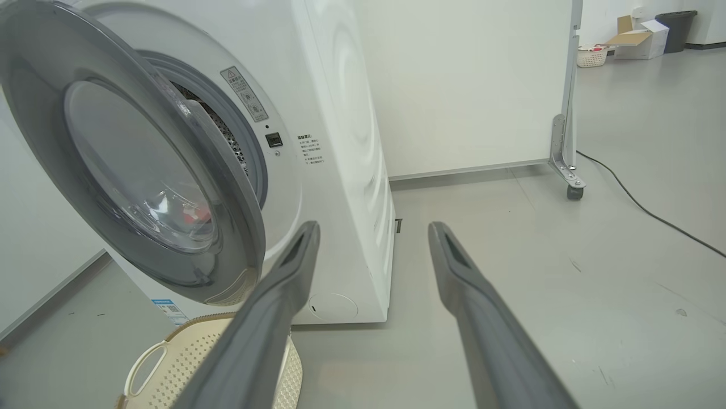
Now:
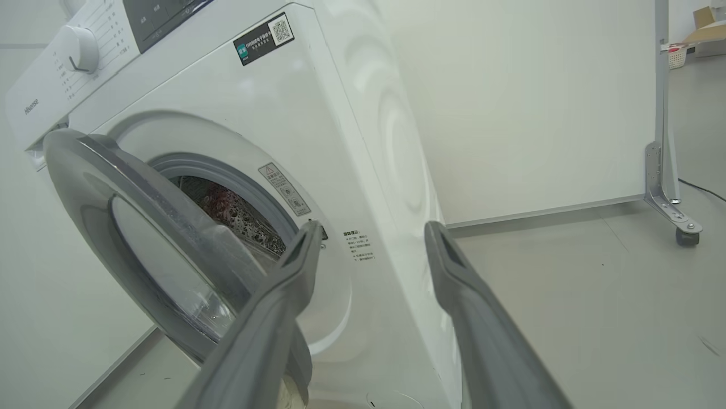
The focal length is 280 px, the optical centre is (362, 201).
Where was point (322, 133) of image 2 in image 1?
[285, 37]
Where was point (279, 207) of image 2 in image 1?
[238, 113]
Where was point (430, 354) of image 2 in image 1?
[364, 255]
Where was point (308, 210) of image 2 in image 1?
[266, 116]
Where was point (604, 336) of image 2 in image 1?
[503, 261]
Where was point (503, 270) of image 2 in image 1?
[432, 216]
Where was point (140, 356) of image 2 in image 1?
[69, 299]
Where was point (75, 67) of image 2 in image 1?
out of view
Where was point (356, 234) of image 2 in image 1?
[309, 138]
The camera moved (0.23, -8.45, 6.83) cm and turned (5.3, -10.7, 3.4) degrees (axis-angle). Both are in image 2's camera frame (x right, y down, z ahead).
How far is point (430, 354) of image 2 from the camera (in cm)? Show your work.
Same point in image 1: (364, 255)
Lens distortion: small
With the camera's turn undone = (364, 255) rotated by (-5.3, 10.7, -3.4) degrees = (422, 282)
Shift in y = 282 - 354 = -72 px
Pixels from centre = 282 - 201 = 81 px
Depth = (focal length × move down - pixels from centre × move ahead) / shift = (280 × (-8.45) - 81 × 6.83) / (-72) = (-2366 - 553.23) / (-72) = -2919.23 / (-72) = 40.5 cm
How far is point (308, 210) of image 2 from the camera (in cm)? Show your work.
Same point in image 1: (266, 116)
Lens distortion: small
With the camera's turn undone = (266, 116) rotated by (-5.3, 10.7, -3.4) degrees = (319, 151)
Shift in y = 151 - 210 = -59 px
Pixels from centre = 151 - 201 = -50 px
Depth = (focal length × move down - pixels from centre × move ahead) / shift = (280 × (-8.45) - (-50) × 6.83) / (-59) = (-2366 - (-341.5)) / (-59) = -2024.5 / (-59) = 34.3 cm
